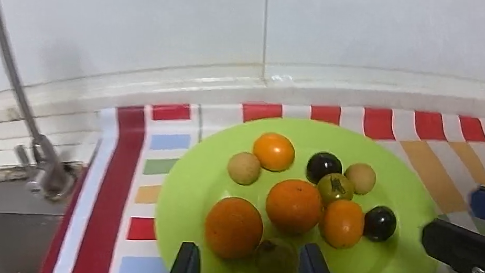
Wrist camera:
In which direction, rightward or leftward from the camera, would a sideways sweep of the dark green round fruit at (379,222) bring it into contact with the orange at (234,222)? Return JSON.

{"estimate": "leftward"}

If the orange at (234,222) were shoved straight toward the dark green round fruit at (379,222), which way would it slide in the camera's view, left or right? Return JSON.

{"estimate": "right"}

